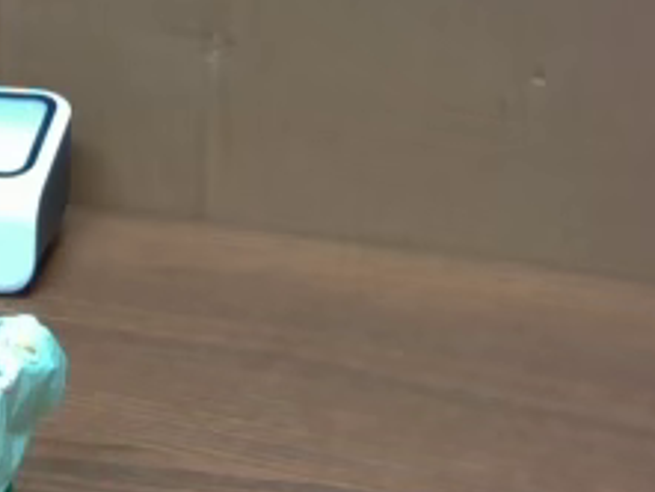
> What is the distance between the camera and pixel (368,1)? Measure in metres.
0.587 m, roughly.
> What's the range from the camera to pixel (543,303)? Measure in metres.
Pixel (543,303) sits about 0.593 m away.
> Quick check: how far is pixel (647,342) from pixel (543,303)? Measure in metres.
roughly 0.059 m
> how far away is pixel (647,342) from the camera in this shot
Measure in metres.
I'd estimate 0.561 m.
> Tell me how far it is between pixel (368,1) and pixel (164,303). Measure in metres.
Looks like 0.215 m.
